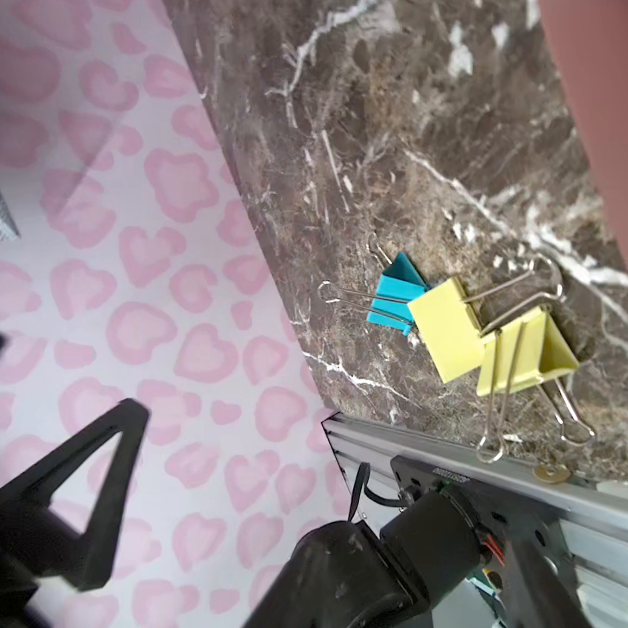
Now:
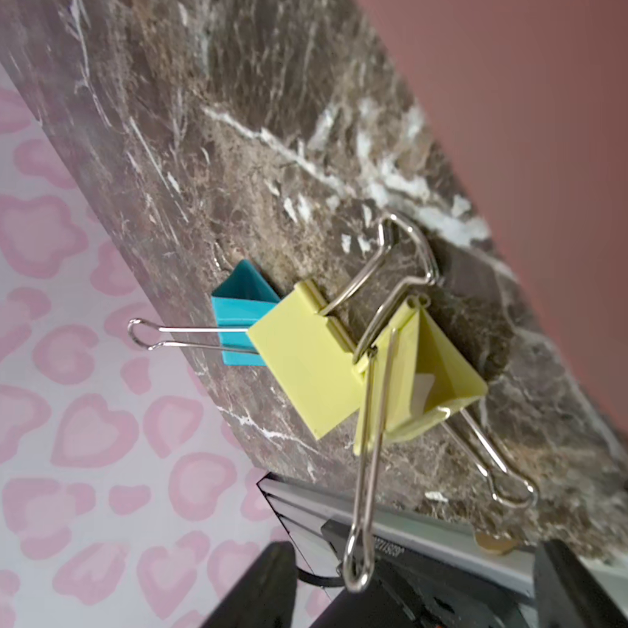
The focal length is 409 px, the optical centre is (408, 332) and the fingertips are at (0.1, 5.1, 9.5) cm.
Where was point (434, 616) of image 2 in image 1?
[487, 527]
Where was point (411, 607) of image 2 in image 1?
[471, 518]
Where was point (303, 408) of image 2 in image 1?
[438, 360]
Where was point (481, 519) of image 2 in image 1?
[546, 455]
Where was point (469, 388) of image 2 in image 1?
[568, 364]
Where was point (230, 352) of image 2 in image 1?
[375, 314]
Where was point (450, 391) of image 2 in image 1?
[552, 365]
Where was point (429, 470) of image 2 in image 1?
[513, 418]
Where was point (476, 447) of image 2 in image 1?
[558, 403]
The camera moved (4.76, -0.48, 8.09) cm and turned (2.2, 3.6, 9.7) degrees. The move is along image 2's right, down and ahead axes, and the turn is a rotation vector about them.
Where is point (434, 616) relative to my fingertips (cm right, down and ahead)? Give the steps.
Same point in image 1: (487, 527)
Lens distortion: small
Corrected for the turn = (487, 527) rotated by (-2.2, -3.6, -9.7) degrees = (495, 530)
Shift in y = 530 - 616 = -86 px
Pixels from centre = 530 - 332 = 198 px
Depth = (focal length · move down - pixels from centre · move ahead) / shift = (409 · (-0.48) - 198 · 8.09) / (-86) = (-196.32 - 1601.82) / (-86) = -1798.14 / (-86) = 20.9 cm
Right of the camera ≈ 1.3 cm
Down from the camera ≈ 13.5 cm
Offset = (right, down, depth) - fingertips = (1.3, 13.5, 20.9) - (0.1, 5.1, 9.5) = (1.2, 8.4, 11.4) cm
If I closed now, would that point be between the fingertips? no
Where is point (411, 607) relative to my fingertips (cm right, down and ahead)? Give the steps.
Same point in image 1: (471, 518)
Lens distortion: small
Corrected for the turn = (471, 518) rotated by (-2.2, -3.6, -9.7) degrees = (478, 524)
Shift in y = 524 - 607 = -83 px
Pixels from centre = 524 - 332 = 192 px
Depth = (focal length · move down - pixels from centre · move ahead) / shift = (409 · (-0.48) - 192 · 8.09) / (-83) = (-196.32 - 1553.28) / (-83) = -1749.6 / (-83) = 21.1 cm
Right of the camera ≈ 0.1 cm
Down from the camera ≈ 13.2 cm
Offset = (right, down, depth) - fingertips = (0.1, 13.2, 21.1) - (0.1, 5.1, 9.5) = (0.0, 8.1, 11.6) cm
If I closed now, would that point be between the fingertips? no
